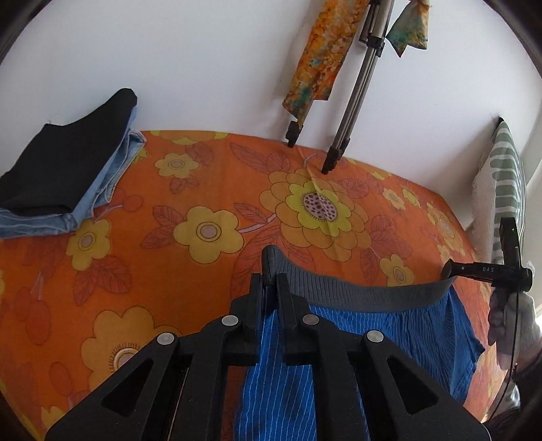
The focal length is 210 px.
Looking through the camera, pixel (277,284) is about 10.7 centimeters away.
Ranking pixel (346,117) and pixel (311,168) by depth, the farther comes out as pixel (311,168).
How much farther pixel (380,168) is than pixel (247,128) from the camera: 9.4 centimeters.
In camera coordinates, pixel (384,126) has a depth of 37.2 centimeters.
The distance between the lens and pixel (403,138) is 39.3 centimeters.
